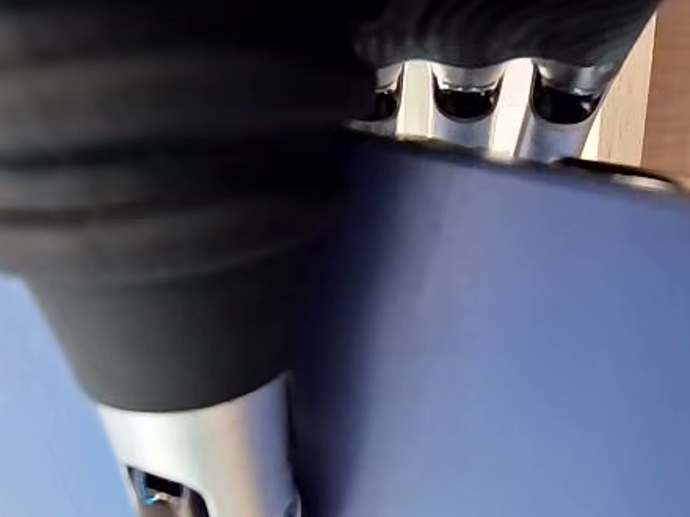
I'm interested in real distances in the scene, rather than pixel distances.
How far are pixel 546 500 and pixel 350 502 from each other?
0.043 meters

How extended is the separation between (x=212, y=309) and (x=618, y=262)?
0.206 ft

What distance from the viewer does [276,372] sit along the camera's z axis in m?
0.077

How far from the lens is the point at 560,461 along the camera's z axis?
0.086 m

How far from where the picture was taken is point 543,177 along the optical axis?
0.249ft

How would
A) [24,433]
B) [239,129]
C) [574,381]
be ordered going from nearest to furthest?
1. [239,129]
2. [574,381]
3. [24,433]

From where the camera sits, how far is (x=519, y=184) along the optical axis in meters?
0.077

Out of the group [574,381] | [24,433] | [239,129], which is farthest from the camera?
[24,433]

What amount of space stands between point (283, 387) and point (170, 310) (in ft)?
0.081

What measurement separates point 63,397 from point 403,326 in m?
0.094

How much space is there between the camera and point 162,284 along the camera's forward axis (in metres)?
0.064

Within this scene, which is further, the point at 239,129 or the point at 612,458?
the point at 612,458

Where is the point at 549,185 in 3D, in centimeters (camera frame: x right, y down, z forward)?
(3.3, -1.2, 7.6)

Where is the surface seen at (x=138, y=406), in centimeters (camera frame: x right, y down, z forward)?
(-3.2, 2.3, 7.4)

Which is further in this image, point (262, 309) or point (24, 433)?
point (24, 433)

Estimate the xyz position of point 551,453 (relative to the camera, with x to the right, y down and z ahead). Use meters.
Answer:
(0.040, 0.038, 0.086)

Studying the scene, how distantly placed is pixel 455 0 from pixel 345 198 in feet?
0.103

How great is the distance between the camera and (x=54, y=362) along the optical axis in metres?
0.119

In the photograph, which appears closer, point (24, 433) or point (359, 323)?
point (359, 323)

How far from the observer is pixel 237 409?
0.245 ft

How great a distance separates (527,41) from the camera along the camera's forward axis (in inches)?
3.14

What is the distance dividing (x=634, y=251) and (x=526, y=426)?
37 millimetres

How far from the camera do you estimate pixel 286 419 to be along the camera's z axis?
86 millimetres
